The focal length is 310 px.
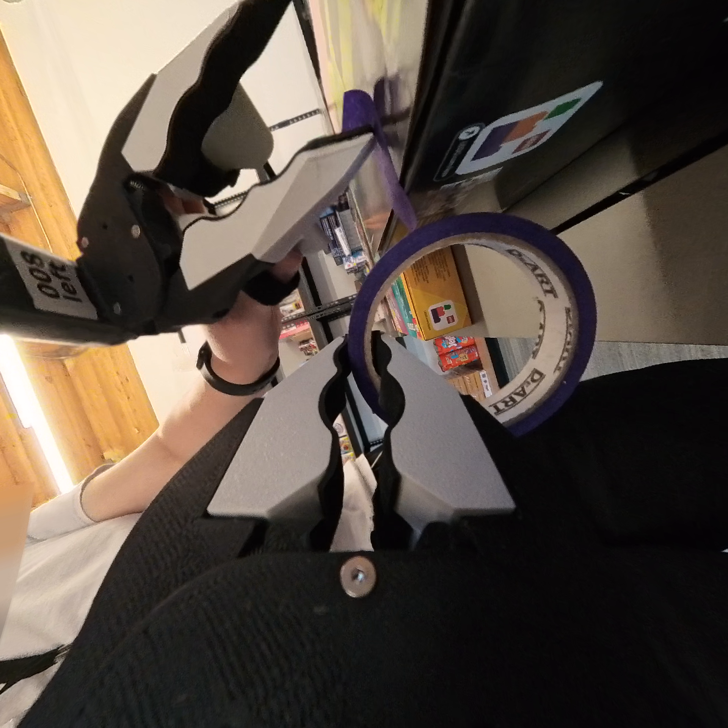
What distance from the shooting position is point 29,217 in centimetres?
260.1

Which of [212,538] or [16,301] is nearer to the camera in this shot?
[212,538]

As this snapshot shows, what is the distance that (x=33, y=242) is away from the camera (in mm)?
2625

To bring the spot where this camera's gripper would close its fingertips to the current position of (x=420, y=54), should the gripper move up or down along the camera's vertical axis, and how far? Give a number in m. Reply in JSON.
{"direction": "up", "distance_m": 0.039}

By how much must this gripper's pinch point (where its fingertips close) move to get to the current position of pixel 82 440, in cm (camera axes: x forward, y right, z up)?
(251.5, -245.8, -68.1)

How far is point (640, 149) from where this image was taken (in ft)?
0.373

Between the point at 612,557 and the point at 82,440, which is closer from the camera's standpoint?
the point at 612,557

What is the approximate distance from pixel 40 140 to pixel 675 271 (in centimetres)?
421.2

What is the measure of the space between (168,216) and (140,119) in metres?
0.040

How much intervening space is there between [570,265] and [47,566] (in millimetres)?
469

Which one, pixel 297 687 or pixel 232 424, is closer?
pixel 297 687

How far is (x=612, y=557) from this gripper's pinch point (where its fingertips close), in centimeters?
26.5

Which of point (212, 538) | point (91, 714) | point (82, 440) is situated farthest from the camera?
point (82, 440)

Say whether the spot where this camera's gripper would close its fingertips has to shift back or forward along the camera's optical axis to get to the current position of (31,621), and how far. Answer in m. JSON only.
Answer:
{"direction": "forward", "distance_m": 0.099}

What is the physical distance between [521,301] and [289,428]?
215 mm

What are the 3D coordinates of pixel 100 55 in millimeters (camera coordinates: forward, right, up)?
(2522, -2178, 2544)

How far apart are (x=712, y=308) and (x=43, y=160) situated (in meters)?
4.111

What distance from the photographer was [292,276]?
17.0 centimetres

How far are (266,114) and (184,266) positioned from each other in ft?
10.611

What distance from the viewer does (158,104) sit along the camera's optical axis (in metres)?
0.133

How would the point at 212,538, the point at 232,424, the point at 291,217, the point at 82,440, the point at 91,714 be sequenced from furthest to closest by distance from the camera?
the point at 82,440, the point at 291,217, the point at 232,424, the point at 212,538, the point at 91,714

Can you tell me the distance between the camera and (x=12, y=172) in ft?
8.443

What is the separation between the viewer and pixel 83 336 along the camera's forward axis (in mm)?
161

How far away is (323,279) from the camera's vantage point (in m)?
2.634

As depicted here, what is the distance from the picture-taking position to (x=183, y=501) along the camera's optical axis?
0.066m

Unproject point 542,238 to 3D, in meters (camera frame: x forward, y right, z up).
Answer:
(0.109, 0.064, 0.045)

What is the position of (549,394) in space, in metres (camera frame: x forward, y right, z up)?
(0.123, 0.075, -0.012)
